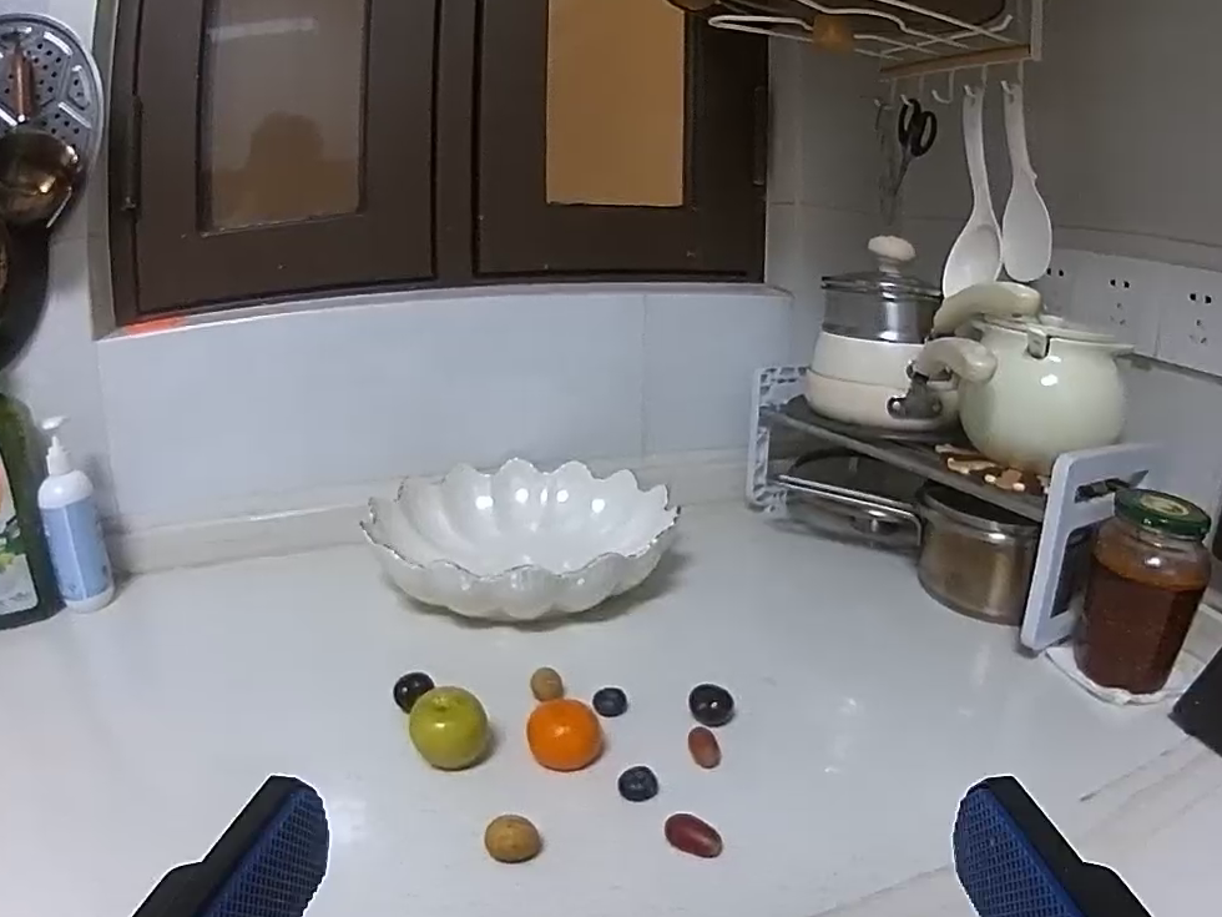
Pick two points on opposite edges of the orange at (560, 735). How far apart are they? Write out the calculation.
Physical span ~ 4.6 cm
Edges: (526, 735), (602, 735)
Apparent span = 602 - 526 = 76 px
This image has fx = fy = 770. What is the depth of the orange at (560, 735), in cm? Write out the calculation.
Distance = focal length * physical span / apparent span = 770 * 4.6 / 76 = 46.6 cm
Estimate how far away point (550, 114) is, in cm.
77.3
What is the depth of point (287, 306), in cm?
71.5
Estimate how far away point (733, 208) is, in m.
0.88
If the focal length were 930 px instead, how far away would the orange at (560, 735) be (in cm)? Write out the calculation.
Distance = focal length * physical span / apparent span = 930 * 4.6 / 76 = 56.3 cm
